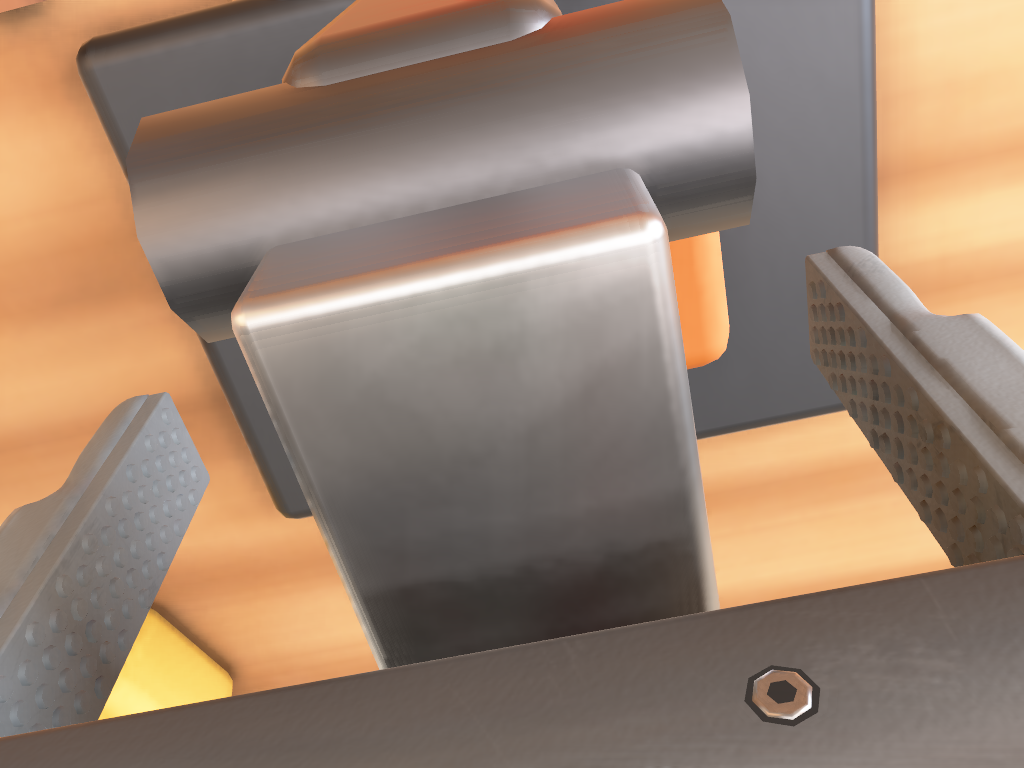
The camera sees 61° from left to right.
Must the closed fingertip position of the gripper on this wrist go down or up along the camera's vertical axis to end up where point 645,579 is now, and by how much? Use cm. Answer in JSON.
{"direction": "down", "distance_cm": 2.1}

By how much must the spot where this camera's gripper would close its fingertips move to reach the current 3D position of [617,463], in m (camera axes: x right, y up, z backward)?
(0.013, -0.009, 0.076)

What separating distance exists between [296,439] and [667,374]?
0.032 meters

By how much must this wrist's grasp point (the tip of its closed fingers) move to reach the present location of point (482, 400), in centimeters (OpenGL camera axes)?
(0.2, -0.3, 8.0)

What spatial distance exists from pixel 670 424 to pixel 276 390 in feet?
0.110

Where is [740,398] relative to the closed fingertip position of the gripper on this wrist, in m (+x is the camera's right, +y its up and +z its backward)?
(0.067, -0.006, -0.087)

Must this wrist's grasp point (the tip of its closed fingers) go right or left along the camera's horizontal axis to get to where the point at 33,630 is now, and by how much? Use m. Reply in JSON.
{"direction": "left", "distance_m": 0.054}

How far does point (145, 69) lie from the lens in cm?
19.3

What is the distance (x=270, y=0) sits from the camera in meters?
0.189

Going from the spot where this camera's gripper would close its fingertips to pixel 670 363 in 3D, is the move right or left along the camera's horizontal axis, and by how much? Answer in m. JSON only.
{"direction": "right", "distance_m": 0.017}

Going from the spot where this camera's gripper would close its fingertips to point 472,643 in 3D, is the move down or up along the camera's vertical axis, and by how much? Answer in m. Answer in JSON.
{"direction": "down", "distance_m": 0.028}

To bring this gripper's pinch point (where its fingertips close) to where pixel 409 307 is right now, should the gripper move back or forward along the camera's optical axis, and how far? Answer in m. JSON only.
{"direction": "back", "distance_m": 0.084}

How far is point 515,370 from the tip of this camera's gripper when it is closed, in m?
0.081

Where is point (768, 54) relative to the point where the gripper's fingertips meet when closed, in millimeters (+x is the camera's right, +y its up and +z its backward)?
(62, 72, -42)

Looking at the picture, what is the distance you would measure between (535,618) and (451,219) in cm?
4.0

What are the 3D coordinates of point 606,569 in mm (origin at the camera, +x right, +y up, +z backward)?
(9, -18, -83)

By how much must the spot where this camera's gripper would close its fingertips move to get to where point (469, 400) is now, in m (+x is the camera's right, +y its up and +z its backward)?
(0.000, -0.003, 0.080)

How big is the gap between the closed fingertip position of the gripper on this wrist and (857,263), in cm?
6.3

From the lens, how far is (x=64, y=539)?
11.8cm

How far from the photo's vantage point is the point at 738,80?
7.5 cm
